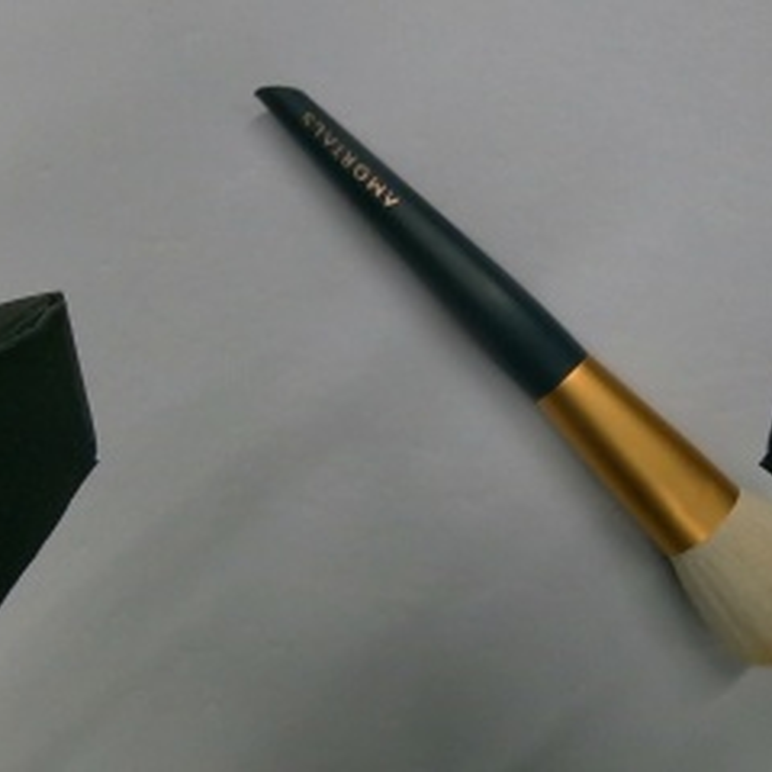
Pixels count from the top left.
<question>Should the operator aim the camera further right or left to frame the gold ferrule in the middle? Return JSON.</question>
<answer>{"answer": "right"}</answer>
<question>Would cropping away the right half of this picture keep the gold ferrule in view? Return JSON.</question>
<answer>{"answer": "no"}</answer>
